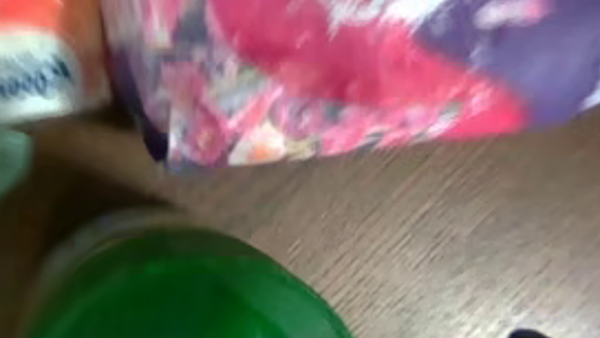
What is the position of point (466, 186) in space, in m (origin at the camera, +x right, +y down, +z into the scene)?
(0.050, 0.005, 0.239)

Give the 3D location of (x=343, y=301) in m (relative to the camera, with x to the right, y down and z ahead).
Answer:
(0.011, 0.039, 0.227)

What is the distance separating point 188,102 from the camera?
163 millimetres

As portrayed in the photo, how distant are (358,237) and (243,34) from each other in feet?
0.287

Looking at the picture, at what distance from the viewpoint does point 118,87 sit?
17.7cm

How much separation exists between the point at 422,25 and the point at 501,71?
0.085 ft

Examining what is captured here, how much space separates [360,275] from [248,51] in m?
0.092

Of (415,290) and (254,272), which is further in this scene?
(415,290)

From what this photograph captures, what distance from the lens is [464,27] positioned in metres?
0.180

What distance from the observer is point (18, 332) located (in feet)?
0.641

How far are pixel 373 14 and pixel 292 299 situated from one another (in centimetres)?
7.0

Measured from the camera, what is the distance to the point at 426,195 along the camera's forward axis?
23.5cm

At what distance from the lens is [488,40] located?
184mm

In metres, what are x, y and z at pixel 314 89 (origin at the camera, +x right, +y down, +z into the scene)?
(0.003, -0.019, 0.170)

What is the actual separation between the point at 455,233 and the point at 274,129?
91 mm

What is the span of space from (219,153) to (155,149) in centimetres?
1.6

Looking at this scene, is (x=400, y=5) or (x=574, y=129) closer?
(x=400, y=5)

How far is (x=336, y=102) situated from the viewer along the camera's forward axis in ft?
0.565

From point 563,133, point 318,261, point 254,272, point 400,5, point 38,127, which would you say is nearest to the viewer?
point 254,272

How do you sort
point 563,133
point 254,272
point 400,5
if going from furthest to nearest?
1. point 563,133
2. point 400,5
3. point 254,272

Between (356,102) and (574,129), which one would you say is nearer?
(356,102)

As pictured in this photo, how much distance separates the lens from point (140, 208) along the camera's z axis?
0.675 ft

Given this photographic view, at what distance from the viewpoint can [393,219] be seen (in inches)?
9.13
